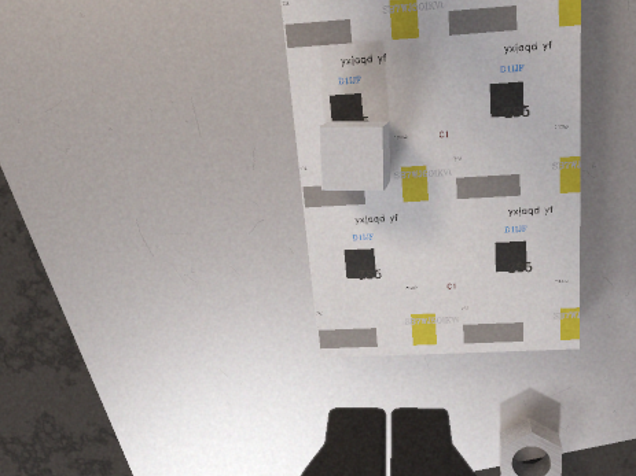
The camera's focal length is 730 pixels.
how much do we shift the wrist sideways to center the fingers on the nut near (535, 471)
Right: 9.5 cm.
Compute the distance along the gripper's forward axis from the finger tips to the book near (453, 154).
30.4 cm.
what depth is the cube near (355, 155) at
38.2 cm.
